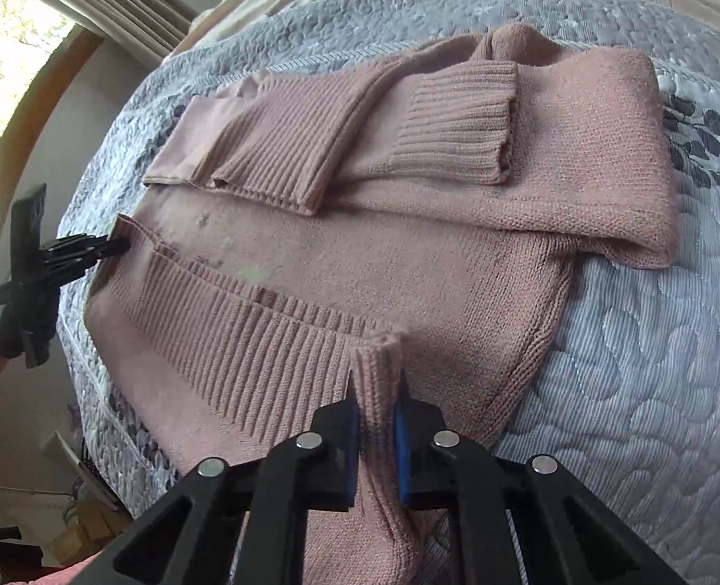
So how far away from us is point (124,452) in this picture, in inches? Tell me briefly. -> About 10.4 inches.
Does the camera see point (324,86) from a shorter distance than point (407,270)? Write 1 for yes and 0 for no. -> 0
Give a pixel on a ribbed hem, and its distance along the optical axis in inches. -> (230,327), 7.9 inches
